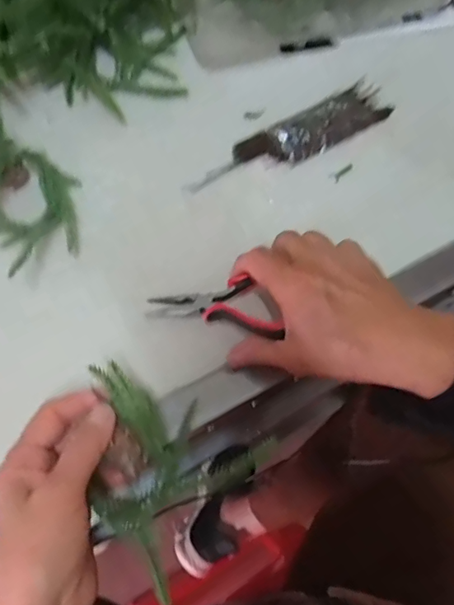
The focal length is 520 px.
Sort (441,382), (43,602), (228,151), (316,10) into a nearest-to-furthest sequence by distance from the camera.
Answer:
(43,602)
(441,382)
(228,151)
(316,10)

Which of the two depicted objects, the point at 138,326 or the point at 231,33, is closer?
the point at 138,326

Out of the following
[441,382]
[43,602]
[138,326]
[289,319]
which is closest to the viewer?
[43,602]

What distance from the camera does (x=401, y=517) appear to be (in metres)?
0.544

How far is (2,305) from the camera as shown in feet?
1.294

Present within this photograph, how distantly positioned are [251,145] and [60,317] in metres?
0.218

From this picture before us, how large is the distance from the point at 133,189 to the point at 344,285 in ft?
0.671

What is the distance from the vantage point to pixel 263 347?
1.169 ft

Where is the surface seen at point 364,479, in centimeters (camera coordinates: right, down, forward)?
(15.4, 19.8, 56.9)

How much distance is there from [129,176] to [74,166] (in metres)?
0.048

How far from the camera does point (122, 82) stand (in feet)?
1.562

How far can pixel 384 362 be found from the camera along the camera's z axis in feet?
1.012

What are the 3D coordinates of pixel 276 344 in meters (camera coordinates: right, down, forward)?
(0.033, 0.029, 0.351)

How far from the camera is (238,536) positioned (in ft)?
2.480

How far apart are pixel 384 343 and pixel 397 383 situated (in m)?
0.026

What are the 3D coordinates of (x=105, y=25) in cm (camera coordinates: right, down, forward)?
(-10.5, -23.5, 45.9)

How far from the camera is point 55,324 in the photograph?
0.393 m

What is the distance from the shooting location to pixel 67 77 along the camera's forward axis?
0.471 m

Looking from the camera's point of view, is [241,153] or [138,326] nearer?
[138,326]

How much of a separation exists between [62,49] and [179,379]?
0.304 m

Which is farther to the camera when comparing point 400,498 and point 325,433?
point 325,433

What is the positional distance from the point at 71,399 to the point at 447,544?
1.408 ft

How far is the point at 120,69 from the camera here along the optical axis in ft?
1.584
